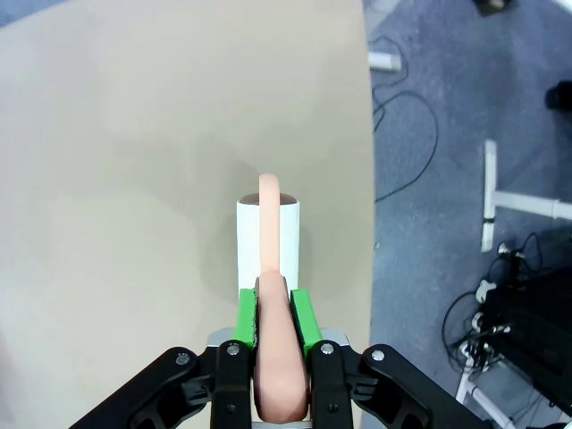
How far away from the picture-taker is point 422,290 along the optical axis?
1337mm

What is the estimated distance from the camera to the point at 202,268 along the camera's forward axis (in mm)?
285

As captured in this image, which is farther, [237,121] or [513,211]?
[513,211]

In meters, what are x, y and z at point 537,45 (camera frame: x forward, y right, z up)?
(1.231, 1.428, 1.000)

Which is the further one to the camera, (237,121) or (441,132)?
(441,132)

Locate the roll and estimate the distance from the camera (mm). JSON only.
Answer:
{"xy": [249, 241], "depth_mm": 197}

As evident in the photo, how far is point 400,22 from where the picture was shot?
45.07 inches

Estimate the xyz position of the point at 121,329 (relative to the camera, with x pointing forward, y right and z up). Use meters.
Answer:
(0.286, -0.167, -0.110)

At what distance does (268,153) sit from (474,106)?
137.8 centimetres

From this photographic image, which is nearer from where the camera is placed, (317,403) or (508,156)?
(317,403)

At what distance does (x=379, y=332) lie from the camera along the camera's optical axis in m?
1.342

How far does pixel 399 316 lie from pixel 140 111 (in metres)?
1.361

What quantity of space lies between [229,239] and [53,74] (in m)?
0.247

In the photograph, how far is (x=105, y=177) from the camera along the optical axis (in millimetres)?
262

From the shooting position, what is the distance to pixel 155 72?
251mm

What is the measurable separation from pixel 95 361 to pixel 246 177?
0.261m

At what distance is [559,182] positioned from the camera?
1362 millimetres

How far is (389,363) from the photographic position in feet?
0.320
